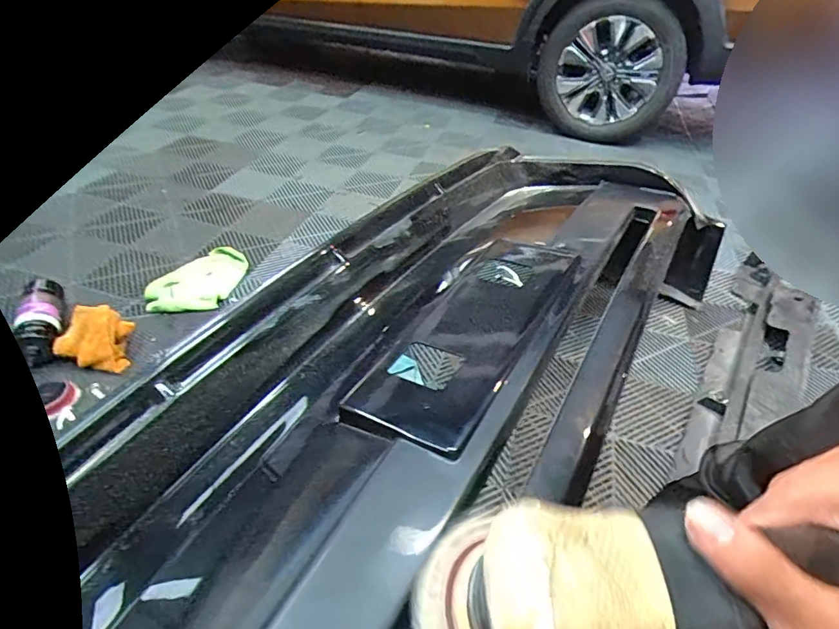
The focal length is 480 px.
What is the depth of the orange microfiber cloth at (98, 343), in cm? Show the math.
Edges: (54, 340), (129, 340)
True size ≈ 16.4 cm
Apparent size = 129 - 54 = 75 px
Depth = focal length × true size / apparent size = 480 × 16.4 / 75 = 105.0 cm
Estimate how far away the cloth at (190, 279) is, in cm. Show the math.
Edges: (146, 312), (247, 258)
True size ≈ 30.1 cm
Apparent size = √((247 - 146)² + (312 - 258)²) = 115 px
Depth = focal length × true size / apparent size = 480 × 30.1 / 115 = 125.6 cm
